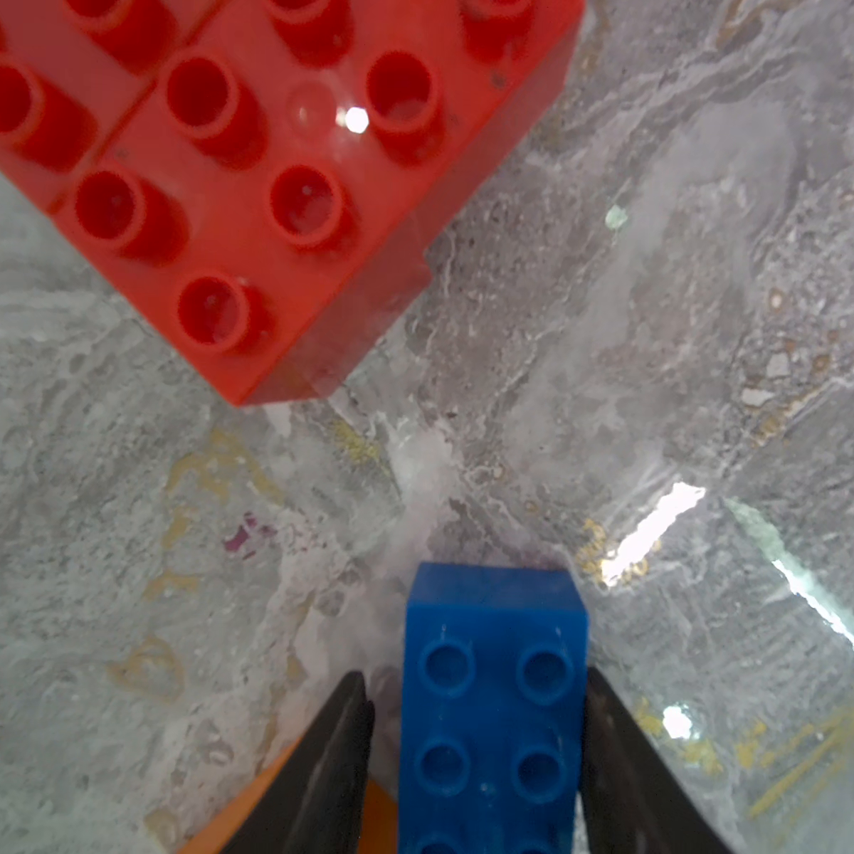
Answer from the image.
Prompt: If the photo is rotated 90 degrees clockwise, which ends up farther right: the red bricks near (252,185) or the blue brick near (494,739)?
Response: the red bricks

Prompt: Would the red bricks near (252,185) appear on the left or right if this photo were shown mirrored?
Response: right

Prompt: Reading the scene right to left like a line of text, which comes first, the red bricks near (252,185) or the blue brick near (494,739)?
Response: the blue brick

